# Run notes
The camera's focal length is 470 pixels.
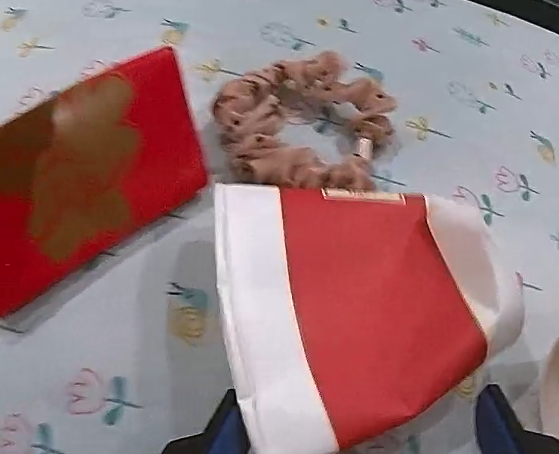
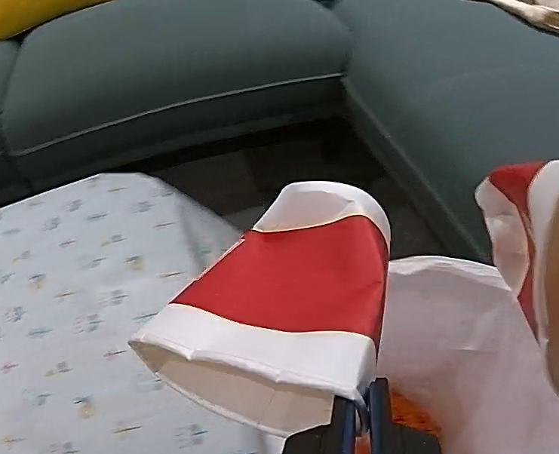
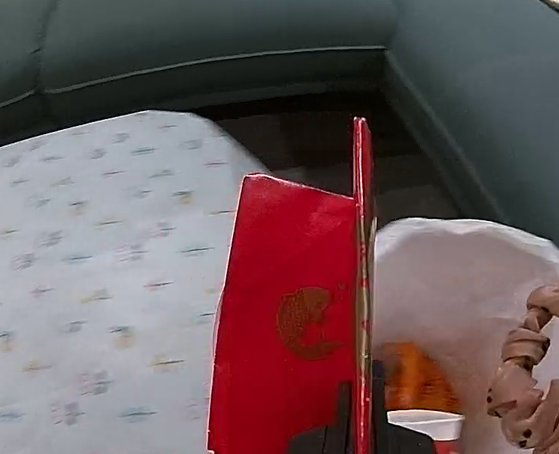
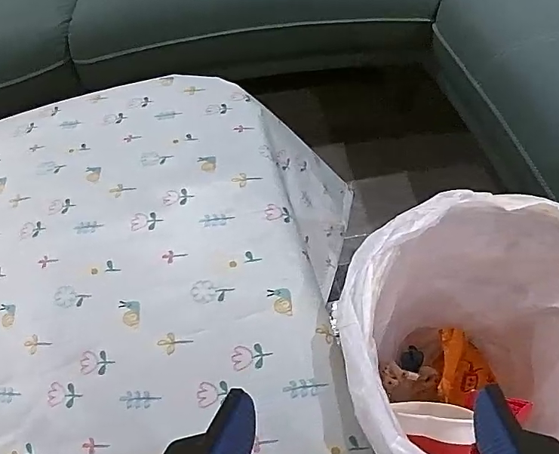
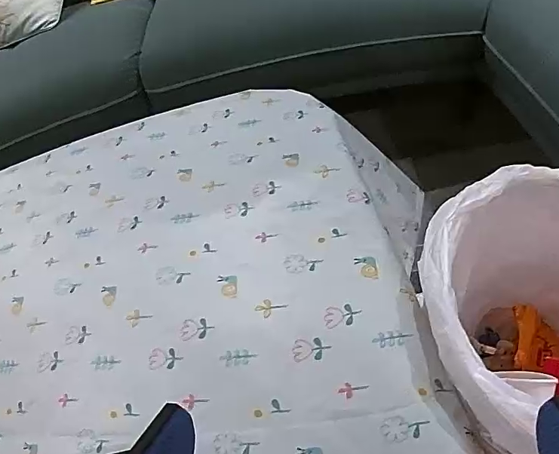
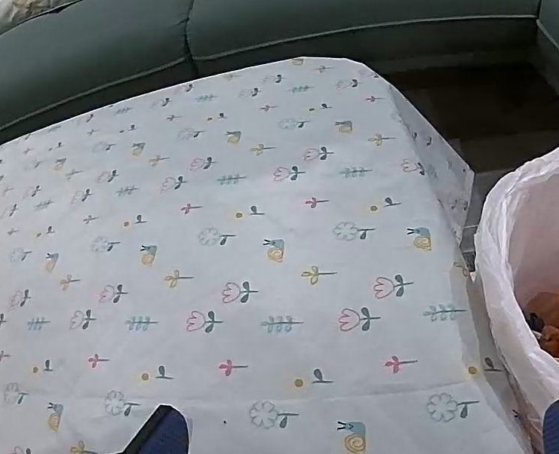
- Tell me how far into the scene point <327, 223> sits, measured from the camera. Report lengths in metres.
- 0.321 metres
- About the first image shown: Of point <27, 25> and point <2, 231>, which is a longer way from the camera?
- point <27, 25>
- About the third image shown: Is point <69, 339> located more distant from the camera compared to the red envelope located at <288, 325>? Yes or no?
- yes
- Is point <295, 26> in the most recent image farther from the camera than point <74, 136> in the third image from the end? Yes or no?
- yes
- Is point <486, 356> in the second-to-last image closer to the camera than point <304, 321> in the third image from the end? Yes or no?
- no
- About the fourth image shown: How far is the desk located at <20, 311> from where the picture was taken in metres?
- 0.285 metres
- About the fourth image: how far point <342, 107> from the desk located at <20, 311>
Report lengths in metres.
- 0.957 metres
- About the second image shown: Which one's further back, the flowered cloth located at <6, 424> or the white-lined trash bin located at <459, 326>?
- the white-lined trash bin
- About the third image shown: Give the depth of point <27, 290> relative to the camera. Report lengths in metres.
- 0.326 metres
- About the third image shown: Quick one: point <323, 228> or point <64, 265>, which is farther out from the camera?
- point <64, 265>
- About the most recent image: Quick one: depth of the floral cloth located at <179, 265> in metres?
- 0.325 metres
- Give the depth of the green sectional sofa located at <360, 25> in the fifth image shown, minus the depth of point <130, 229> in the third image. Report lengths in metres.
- 0.441 metres
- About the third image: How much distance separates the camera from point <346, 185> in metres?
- 1.059 metres
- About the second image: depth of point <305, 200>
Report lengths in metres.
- 0.171 metres
